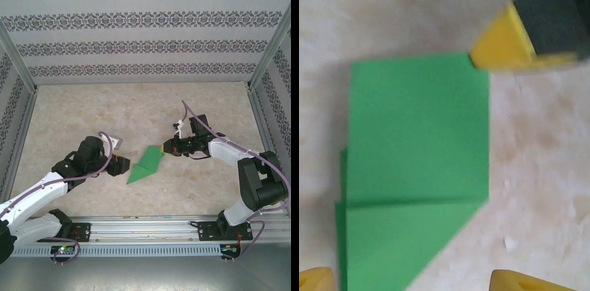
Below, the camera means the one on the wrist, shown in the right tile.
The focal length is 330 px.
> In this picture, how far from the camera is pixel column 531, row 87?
39.4 centimetres
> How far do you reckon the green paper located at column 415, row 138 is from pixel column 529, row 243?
16.0 centimetres
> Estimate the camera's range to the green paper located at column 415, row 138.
21.8 centimetres
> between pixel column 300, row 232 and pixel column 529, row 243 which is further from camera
pixel column 529, row 243
